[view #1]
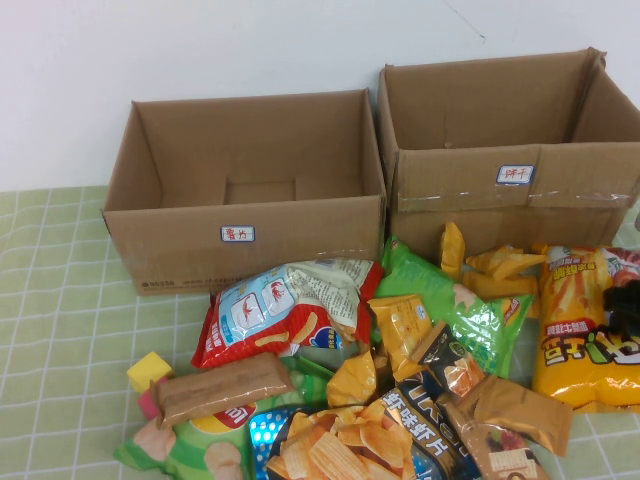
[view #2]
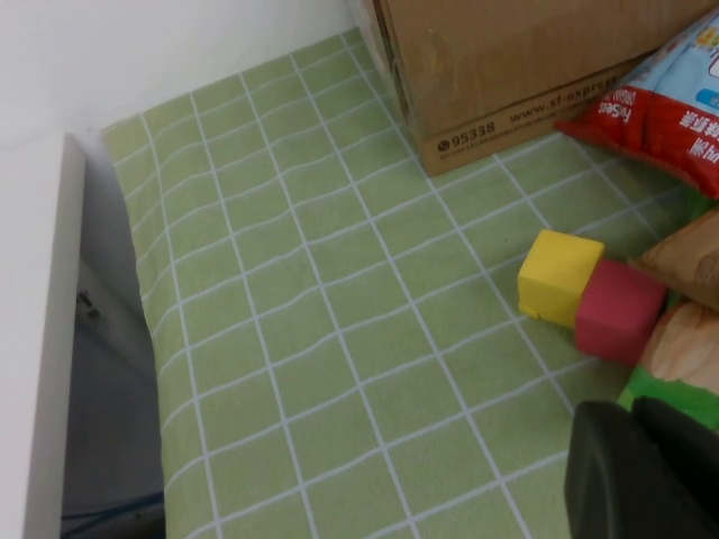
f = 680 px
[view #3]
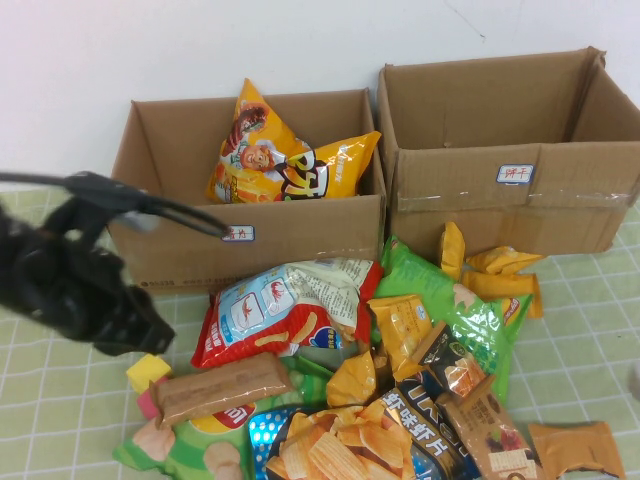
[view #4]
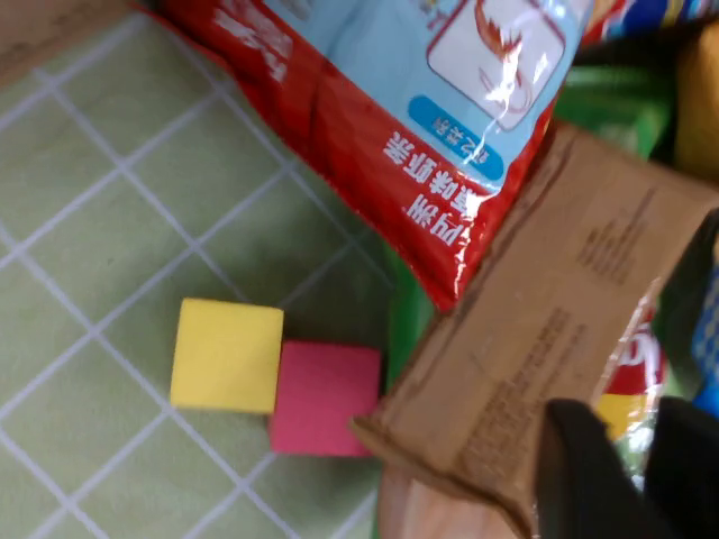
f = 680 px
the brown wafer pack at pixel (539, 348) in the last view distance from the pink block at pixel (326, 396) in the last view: 0.076 metres
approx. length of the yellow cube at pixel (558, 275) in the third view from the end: 0.050 metres
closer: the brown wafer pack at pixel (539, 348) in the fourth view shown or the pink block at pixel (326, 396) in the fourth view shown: the brown wafer pack
